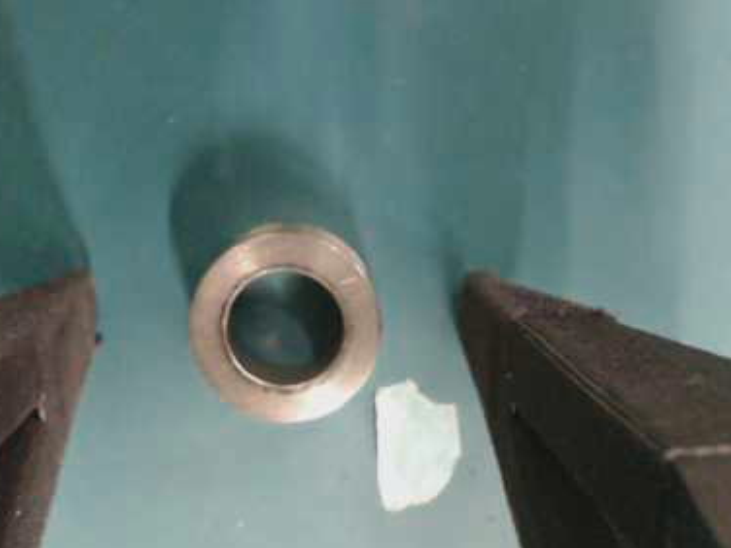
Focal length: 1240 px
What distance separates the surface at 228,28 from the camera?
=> 15.6 centimeters from the camera.
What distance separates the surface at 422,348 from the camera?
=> 16.6 centimeters from the camera.
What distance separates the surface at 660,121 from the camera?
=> 16.2 centimeters from the camera.
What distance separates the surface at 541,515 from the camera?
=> 14.0 centimeters from the camera.
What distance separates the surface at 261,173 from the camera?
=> 16.0 centimeters from the camera.
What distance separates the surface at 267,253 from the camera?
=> 15.4 centimeters from the camera.
